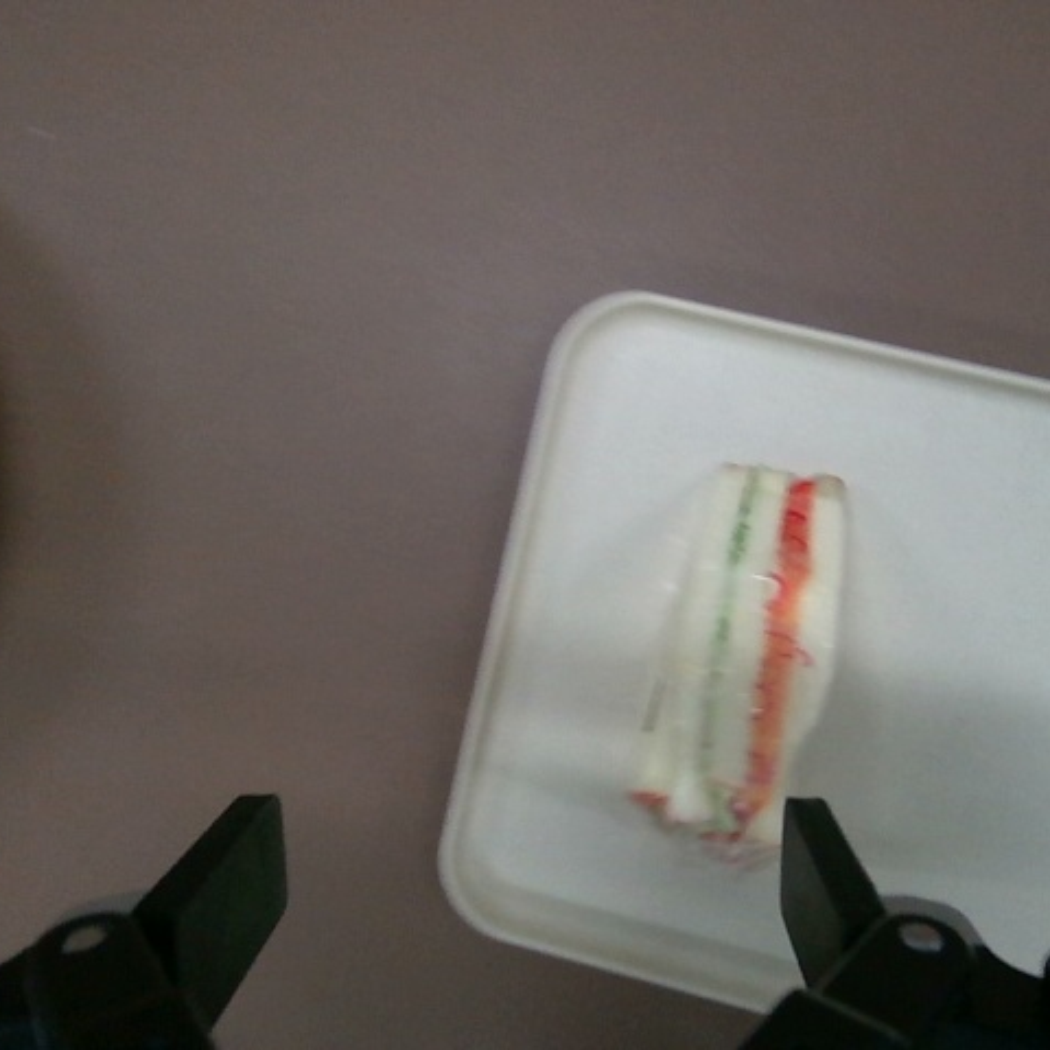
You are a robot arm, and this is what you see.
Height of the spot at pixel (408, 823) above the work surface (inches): 0.0
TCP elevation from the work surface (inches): 7.1
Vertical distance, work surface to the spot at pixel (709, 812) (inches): 4.1
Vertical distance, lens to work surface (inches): 13.3
